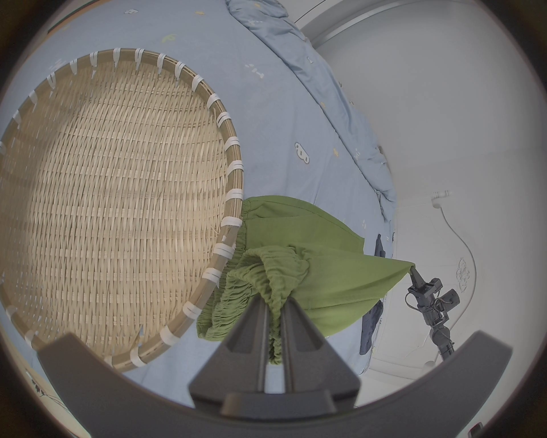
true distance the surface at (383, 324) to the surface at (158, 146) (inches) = 51.1
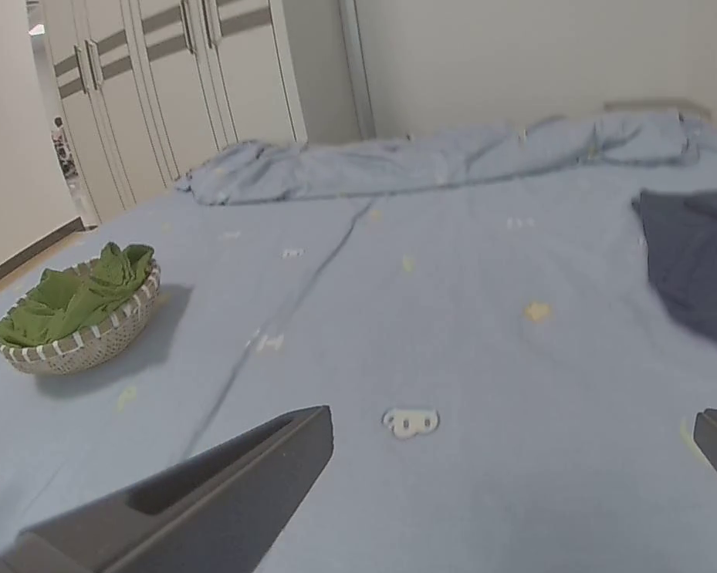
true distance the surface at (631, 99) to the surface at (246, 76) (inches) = 66.3
